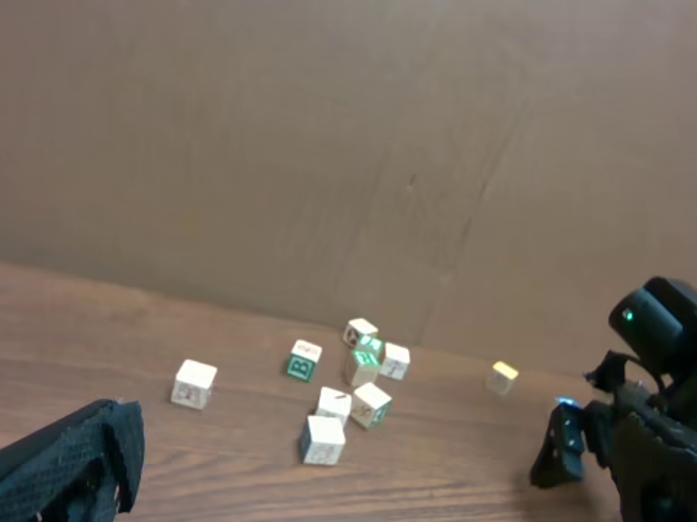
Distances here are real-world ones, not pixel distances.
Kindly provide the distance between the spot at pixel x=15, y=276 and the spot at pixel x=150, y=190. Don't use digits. one hundred seventy-five millimetres
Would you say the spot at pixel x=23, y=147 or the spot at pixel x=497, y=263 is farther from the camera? the spot at pixel x=497, y=263
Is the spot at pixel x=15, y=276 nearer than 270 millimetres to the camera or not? no
